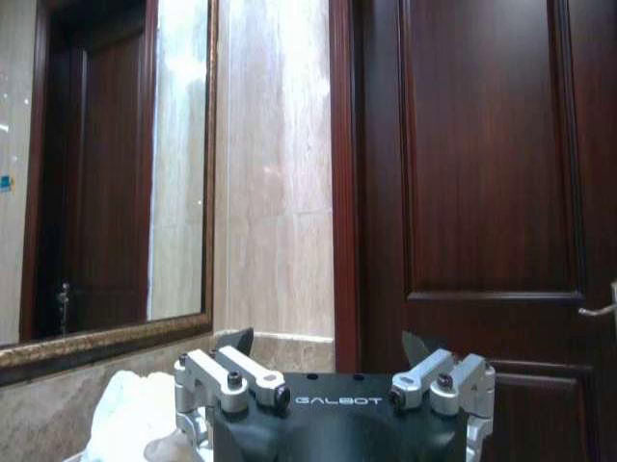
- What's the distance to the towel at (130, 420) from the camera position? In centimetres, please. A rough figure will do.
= 56
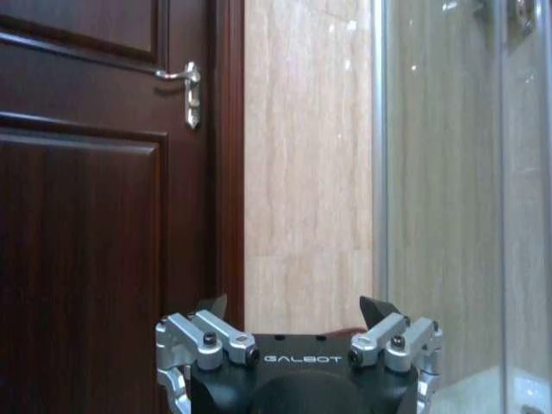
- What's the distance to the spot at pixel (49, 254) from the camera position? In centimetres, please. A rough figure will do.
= 70
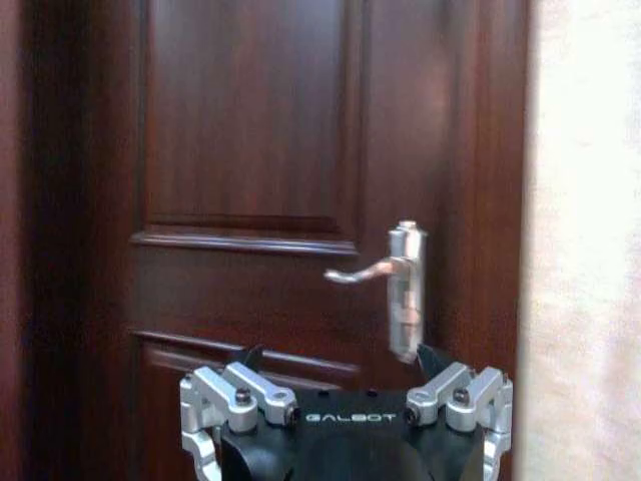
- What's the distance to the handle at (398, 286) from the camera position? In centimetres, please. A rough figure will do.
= 48
